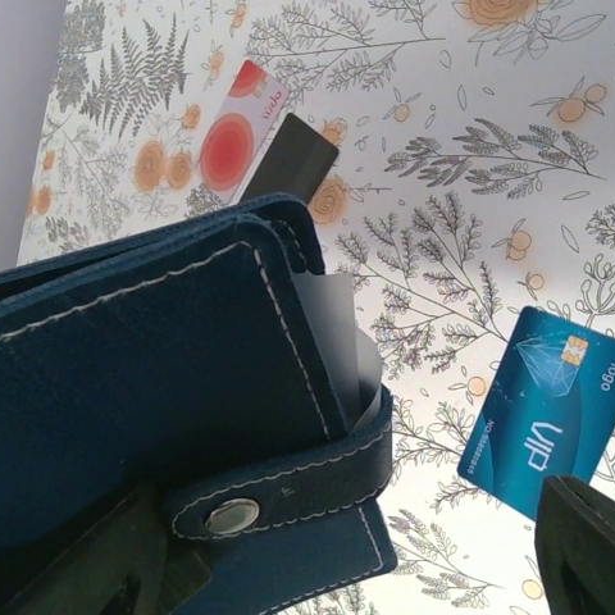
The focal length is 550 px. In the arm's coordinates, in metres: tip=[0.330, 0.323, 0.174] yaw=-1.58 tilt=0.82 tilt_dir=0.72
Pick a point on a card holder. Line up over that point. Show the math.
Card holder: pixel (118, 364)
Where the gripper would land: (380, 500)
Gap right in the picture ≈ -0.009 m
Gap up in the picture ≈ 0.024 m
Picture right, in the arm's axes = (cos(yaw), sin(yaw)) = (cos(-1.58), sin(-1.58)) = (-0.009, -1.000)
Picture up, in the arm's axes = (-sin(yaw), cos(yaw)) = (1.000, -0.009)
Move = gap right × picture right + gap up × picture up = -0.009 × (-0.009, -1.000) + 0.024 × (1.000, -0.009) = (0.024, 0.009) m
New position = tip + move = (0.330, 0.323) + (0.024, 0.009) = (0.354, 0.332) m
Length of the move = √(0.024² + 0.009²) = 0.026 m
Lined up before the move (within 0.02 m)? 0.026 ≥ 0.02, so no
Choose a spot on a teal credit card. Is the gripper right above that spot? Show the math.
Teal credit card: pixel (568, 368)
Where the gripper would land: (380, 500)
Gap right in the picture ≈ -0.007 m, after correcting for the viewing angle (in raw pixels, the point is right of the landing spot)
Gap up in the picture ≈ 0.028 m
Picture right, in the arm's axes = (cos(yaw), sin(yaw)) = (cos(-1.58), sin(-1.58)) = (-0.009, -1.000)
Picture up, in the arm's axes = (-sin(yaw), cos(yaw)) = (1.000, -0.009)
Move = gap right × picture right + gap up × picture up = -0.007 × (-0.009, -1.000) + 0.028 × (1.000, -0.009) = (0.028, 0.007) m
New position = tip + move = (0.330, 0.323) + (0.028, 0.007) = (0.358, 0.330) m
Length of the move = √(0.028² + 0.007²) = 0.029 m
Lined up (within 0.02 m)? 0.029 ≥ 0.02, so no
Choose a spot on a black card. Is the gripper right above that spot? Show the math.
Black card: pixel (300, 156)
Where the gripper would land: (380, 500)
Gap right in the picture ≈ -0.156 m
Gap up in the picture ≈ 0.160 m
Picture right, in the arm's axes = (cos(yaw), sin(yaw)) = (cos(-1.58), sin(-1.58)) = (-0.009, -1.000)
Picture up, in the arm's axes = (-sin(yaw), cos(yaw)) = (1.000, -0.009)
Move = gap right × picture right + gap up × picture up = -0.156 × (-0.009, -1.000) + 0.160 × (1.000, -0.009) = (0.161, 0.155) m
New position = tip + move = (0.330, 0.323) + (0.161, 0.155) = (0.491, 0.478) m
Length of the move = √(0.161² + 0.155²) = 0.223 m
Lined up (within 0.02 m)? 0.223 ≥ 0.02, so no
